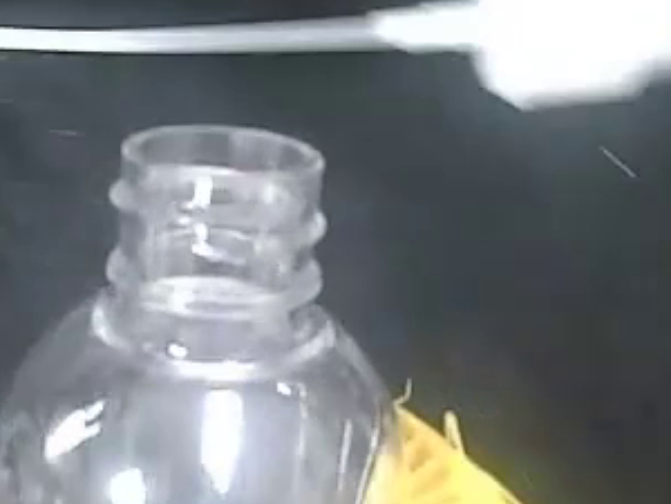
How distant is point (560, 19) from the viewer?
17.7cm

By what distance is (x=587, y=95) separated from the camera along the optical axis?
180 mm

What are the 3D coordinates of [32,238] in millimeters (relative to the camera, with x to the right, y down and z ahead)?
(-56, -3, 182)

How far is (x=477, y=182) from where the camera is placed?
0.183 metres

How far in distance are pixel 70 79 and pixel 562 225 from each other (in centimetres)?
8.9

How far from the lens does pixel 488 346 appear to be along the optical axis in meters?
0.191

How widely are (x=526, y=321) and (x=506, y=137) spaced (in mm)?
33

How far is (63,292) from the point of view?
0.185 metres

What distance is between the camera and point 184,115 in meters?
0.178

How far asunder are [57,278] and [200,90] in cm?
4.4

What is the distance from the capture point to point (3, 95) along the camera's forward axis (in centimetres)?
17.6

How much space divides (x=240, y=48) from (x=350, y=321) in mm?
53

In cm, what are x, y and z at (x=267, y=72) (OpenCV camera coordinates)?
(-1.2, -3.1, 17.8)

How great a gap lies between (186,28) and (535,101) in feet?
0.197

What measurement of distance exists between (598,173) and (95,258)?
0.291 feet

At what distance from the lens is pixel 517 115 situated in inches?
7.10

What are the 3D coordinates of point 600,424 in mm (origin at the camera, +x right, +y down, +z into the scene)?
(48, 32, 195)

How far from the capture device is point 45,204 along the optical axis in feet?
0.594
